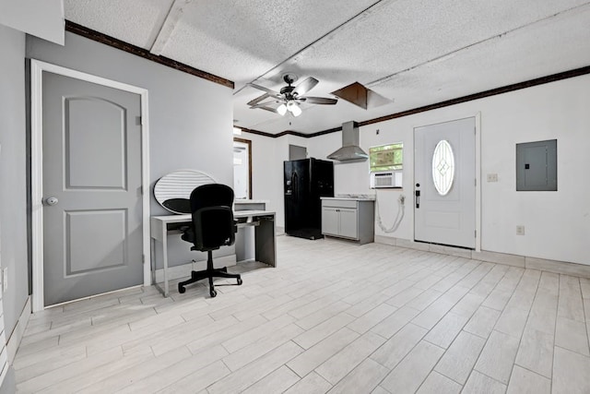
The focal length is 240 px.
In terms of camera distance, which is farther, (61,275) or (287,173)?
(287,173)

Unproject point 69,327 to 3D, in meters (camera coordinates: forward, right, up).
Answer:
(1.84, -1.70, -0.98)

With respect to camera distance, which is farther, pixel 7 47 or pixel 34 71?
pixel 34 71

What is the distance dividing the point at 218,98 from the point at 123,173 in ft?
4.90

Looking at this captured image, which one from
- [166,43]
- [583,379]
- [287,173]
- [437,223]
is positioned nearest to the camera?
[583,379]

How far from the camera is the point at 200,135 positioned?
121 inches

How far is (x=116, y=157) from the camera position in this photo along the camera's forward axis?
97.6 inches

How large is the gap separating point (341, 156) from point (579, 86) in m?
3.35

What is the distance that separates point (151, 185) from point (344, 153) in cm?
366

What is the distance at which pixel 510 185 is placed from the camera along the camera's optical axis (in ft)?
11.5

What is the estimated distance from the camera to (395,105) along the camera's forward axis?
4.34 metres

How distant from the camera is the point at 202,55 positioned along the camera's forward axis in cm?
274

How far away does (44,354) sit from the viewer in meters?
1.52

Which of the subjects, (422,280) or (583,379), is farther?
(422,280)

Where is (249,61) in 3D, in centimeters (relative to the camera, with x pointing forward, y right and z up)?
(284, -53, 157)

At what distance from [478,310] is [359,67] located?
283 cm

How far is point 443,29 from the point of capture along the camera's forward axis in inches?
89.7

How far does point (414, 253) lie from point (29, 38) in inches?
209

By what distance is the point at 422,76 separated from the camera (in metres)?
3.23

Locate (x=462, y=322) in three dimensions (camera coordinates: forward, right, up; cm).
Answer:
(192, 131, -98)

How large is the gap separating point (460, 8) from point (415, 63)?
881mm

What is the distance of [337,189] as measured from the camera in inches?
232

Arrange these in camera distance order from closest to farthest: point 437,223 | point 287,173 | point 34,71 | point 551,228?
point 34,71, point 551,228, point 437,223, point 287,173
